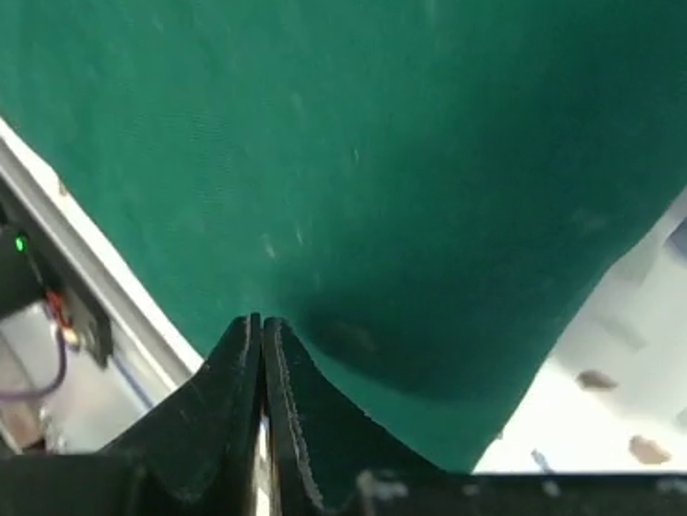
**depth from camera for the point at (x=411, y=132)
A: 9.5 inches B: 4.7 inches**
B

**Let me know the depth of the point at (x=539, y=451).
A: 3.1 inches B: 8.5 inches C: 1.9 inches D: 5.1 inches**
B

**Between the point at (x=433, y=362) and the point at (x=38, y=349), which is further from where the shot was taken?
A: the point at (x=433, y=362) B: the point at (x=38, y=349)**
B

